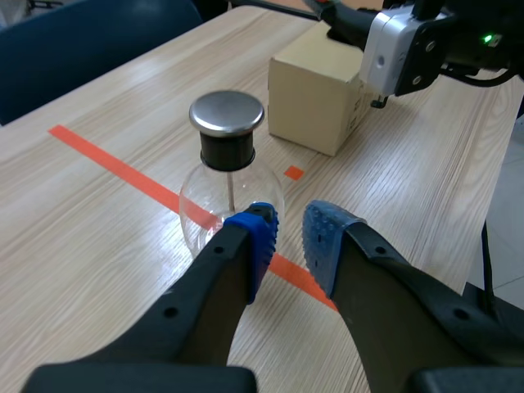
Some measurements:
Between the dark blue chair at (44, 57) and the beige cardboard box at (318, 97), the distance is 44 cm.
